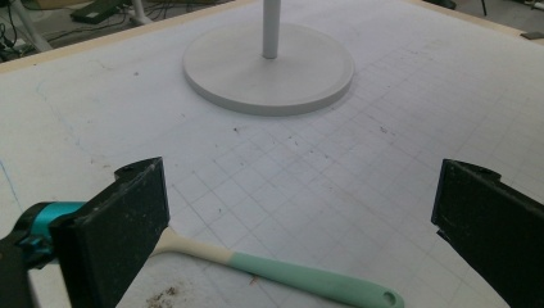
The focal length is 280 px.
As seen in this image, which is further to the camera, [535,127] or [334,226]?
[535,127]

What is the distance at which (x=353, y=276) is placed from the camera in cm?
17.7

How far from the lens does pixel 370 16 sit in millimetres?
485

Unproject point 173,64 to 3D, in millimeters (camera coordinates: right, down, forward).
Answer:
(-119, -108, 341)

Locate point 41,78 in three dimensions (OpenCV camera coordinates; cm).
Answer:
(-25.7, -8.2, 30.8)

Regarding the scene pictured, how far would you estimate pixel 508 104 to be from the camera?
32.0 centimetres

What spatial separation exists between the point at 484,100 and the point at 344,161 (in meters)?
0.21

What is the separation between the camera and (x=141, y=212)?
76 mm

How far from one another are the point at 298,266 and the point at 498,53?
456 mm

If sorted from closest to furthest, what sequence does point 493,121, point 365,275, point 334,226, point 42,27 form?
point 365,275 → point 334,226 → point 493,121 → point 42,27

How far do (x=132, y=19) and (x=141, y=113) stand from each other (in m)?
1.76

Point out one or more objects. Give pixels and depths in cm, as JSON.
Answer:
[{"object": "handle", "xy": [308, 276], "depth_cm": 17.2}]

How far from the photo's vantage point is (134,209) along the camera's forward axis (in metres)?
0.07

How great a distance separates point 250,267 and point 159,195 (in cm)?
10.7

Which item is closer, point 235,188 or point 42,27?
point 235,188

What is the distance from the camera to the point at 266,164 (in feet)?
0.78

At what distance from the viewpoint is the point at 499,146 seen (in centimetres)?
26.9

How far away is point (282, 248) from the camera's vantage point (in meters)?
0.19
